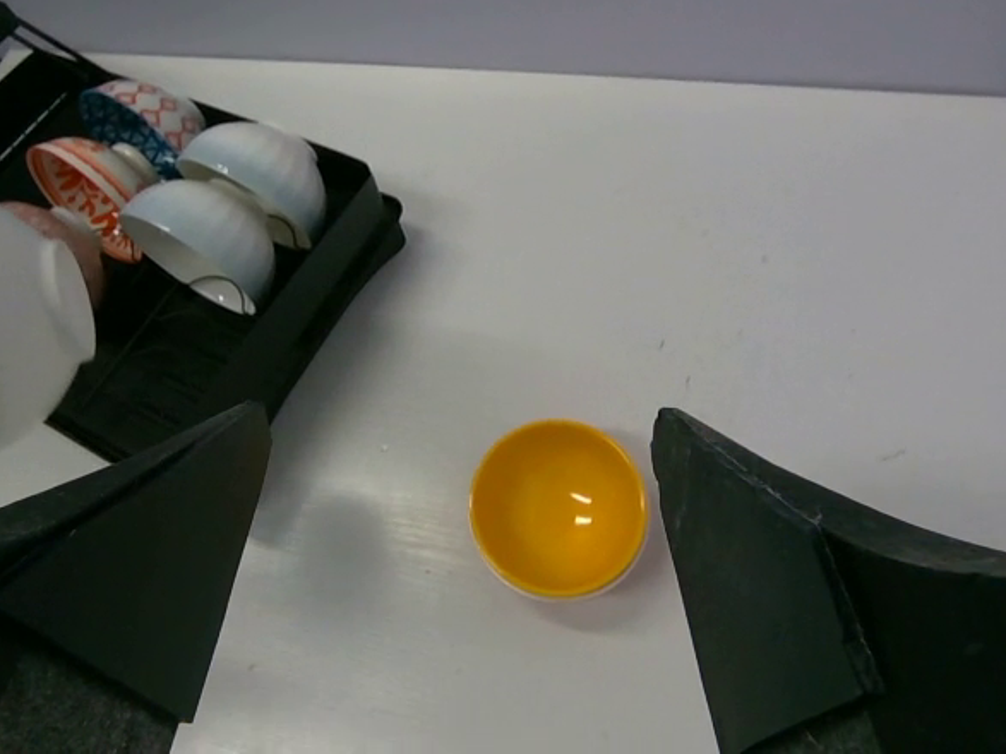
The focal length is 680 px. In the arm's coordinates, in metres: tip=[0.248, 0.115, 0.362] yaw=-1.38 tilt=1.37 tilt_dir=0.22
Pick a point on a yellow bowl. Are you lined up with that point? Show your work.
Yellow bowl: at (559, 509)
Going straight down, the gripper lands at: (542, 596)
Gap right in the image ≈ 0.012 m
Gap up in the image ≈ 0.060 m
Image right, in the arm's axes = (cos(yaw), sin(yaw)) = (cos(-1.38), sin(-1.38)) = (0.190, -0.982)
Image up, in the arm's axes = (-sin(yaw), cos(yaw)) = (0.982, 0.190)
Move = gap right * image right + gap up * image up = 0.012 * (0.190, -0.982) + 0.060 * (0.982, 0.190) = (0.061, 0.000) m
New position = tip + move = (0.248, 0.115) + (0.061, 0.000) = (0.309, 0.115) m
Distance to move = sqrt(0.061^2 + 0.000^2) = 0.061 m
Lined up (within 0.02 m)? 0.061 >= 0.02, so no
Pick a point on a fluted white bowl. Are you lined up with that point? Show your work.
Fluted white bowl: at (201, 230)
Going straight down, the gripper lands at: (542, 596)
Gap right in the image ≈ -0.216 m
Gap up in the image ≈ 0.224 m
Image right, in the arm's axes = (cos(yaw), sin(yaw)) = (cos(-1.38), sin(-1.38)) = (0.190, -0.982)
Image up, in the arm's axes = (-sin(yaw), cos(yaw)) = (0.982, 0.190)
Move = gap right * image right + gap up * image up = -0.216 * (0.190, -0.982) + 0.224 * (0.982, 0.190) = (0.179, 0.255) m
New position = tip + move = (0.248, 0.115) + (0.179, 0.255) = (0.427, 0.370) m
Distance to move = sqrt(0.179^2 + 0.255^2) = 0.312 m
Lined up (within 0.02 m)? 0.312 >= 0.02, so no
